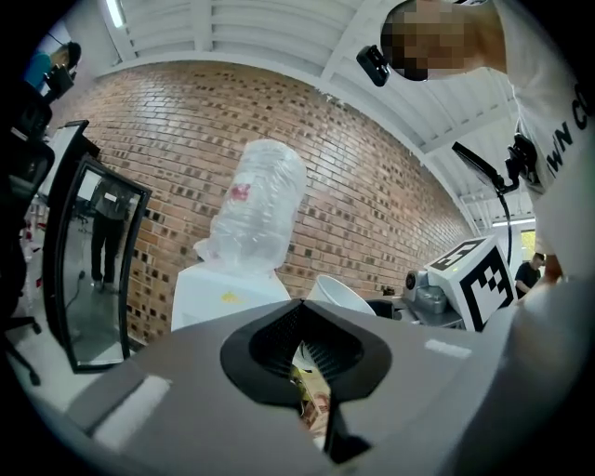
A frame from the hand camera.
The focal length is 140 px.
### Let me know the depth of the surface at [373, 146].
101.6 cm, roughly.

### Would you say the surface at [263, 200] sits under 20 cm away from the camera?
no

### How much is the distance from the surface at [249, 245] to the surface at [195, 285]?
~16.7 cm

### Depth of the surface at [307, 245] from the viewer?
The camera is 78.4 cm from the surface at [307, 245].

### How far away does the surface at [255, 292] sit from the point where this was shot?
30.9 cm, roughly.

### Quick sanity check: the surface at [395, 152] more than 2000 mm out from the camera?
no

